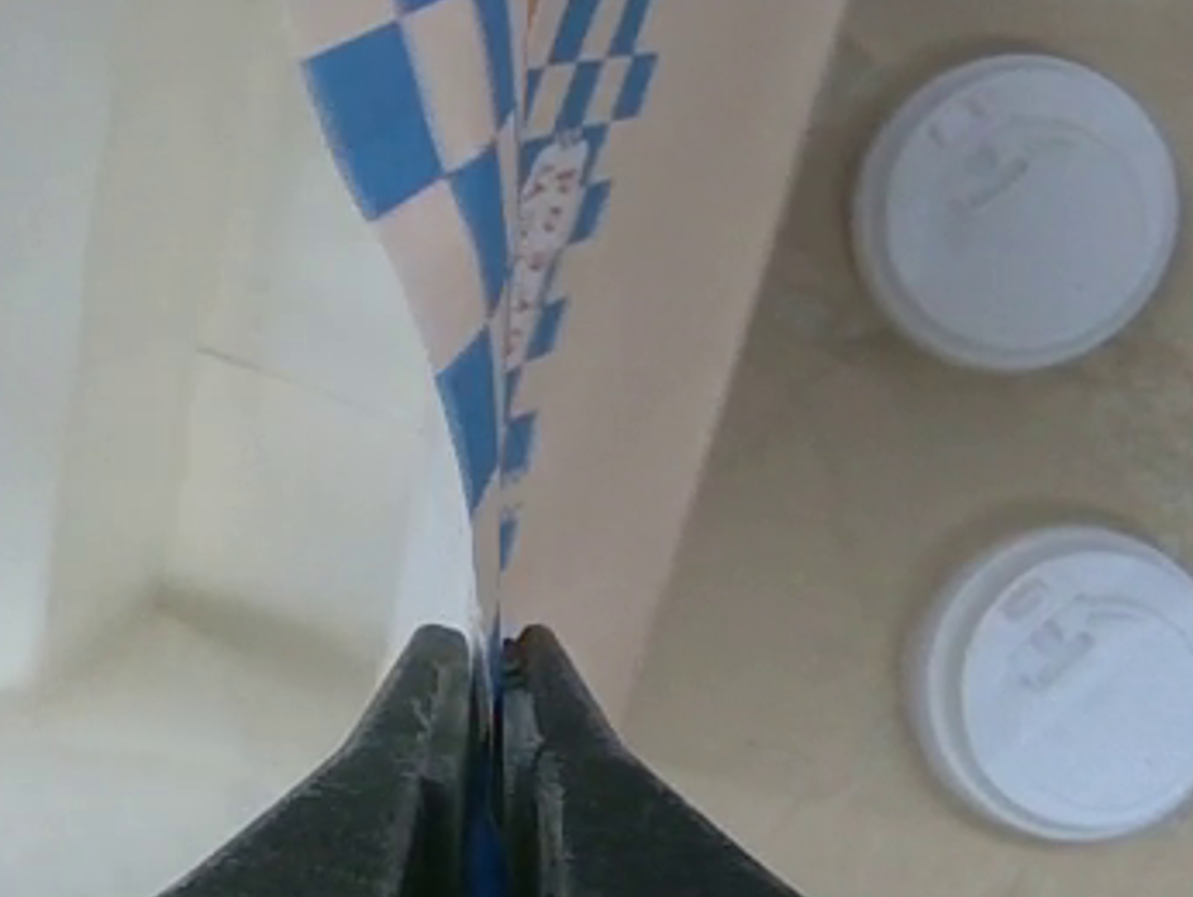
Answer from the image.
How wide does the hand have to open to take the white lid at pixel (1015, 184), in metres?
0.088
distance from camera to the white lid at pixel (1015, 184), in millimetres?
423
